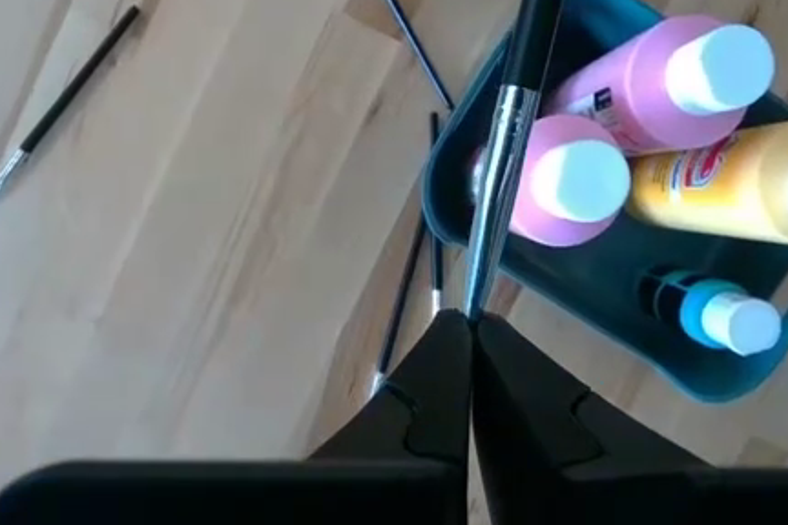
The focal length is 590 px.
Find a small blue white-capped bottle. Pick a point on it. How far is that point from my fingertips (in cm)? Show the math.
Where the fingertips would meet: pixel (468, 350), depth: about 11.0 cm
Small blue white-capped bottle: pixel (705, 305), depth: about 28.9 cm
Ahead = object depth - fingertip depth = 28.9 - 11.0 = 17.9 cm
Right of the fingertips: about 13.3 cm
Down from the fingertips: about 1.0 cm
Distance = sqrt(ahead^2 + right^2 + down^2) = sqrt(17.9^2 + 13.3^2 + 1.0^2) = 22.3 cm
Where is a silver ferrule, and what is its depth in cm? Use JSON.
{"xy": [517, 104], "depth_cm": 9.4}
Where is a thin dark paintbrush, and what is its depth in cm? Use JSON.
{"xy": [128, 17], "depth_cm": 33.3}
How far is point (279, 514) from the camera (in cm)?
3.4
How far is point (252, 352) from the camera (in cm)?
36.0
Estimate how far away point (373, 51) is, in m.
0.34
